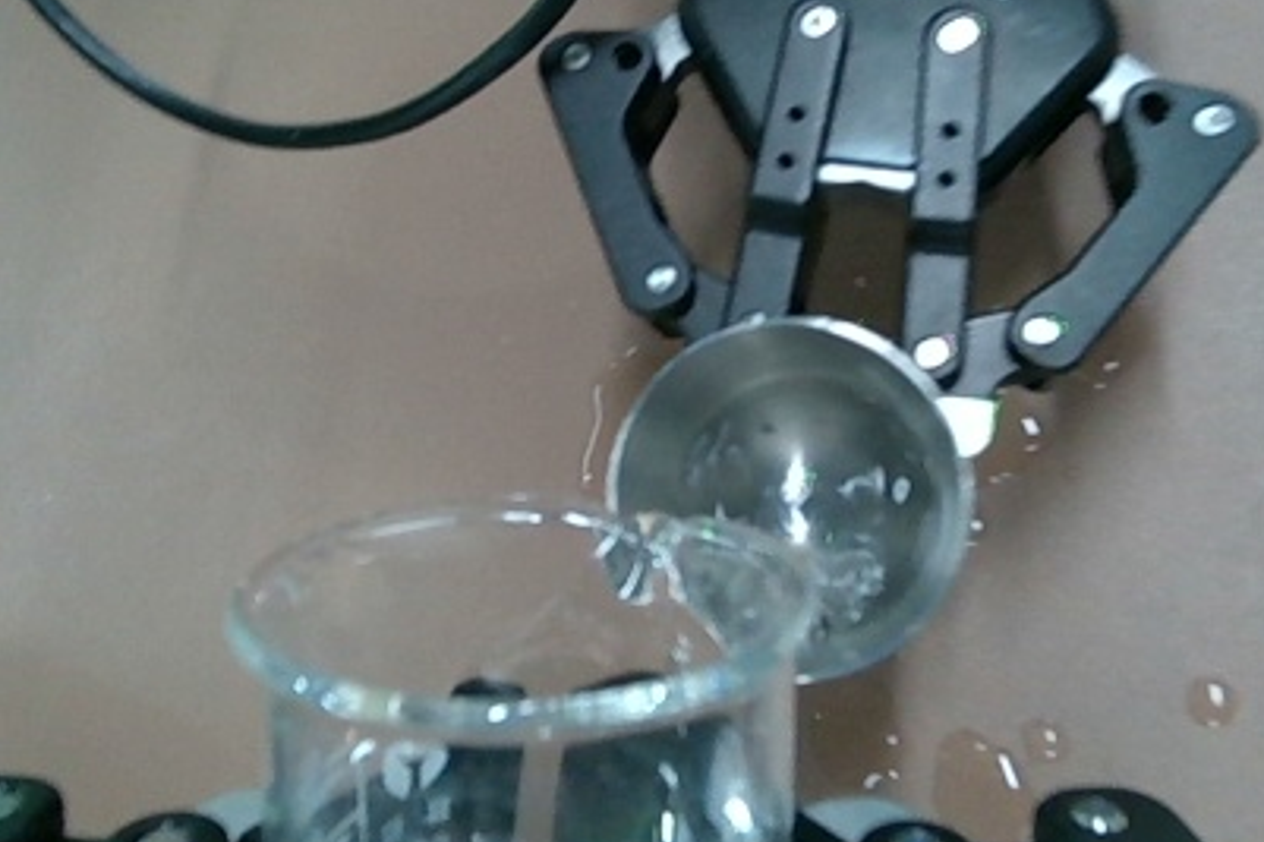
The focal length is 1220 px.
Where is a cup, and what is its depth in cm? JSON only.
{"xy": [505, 771], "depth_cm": 9.9}
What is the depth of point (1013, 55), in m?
0.208
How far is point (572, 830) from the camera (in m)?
0.100
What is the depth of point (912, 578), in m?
0.162
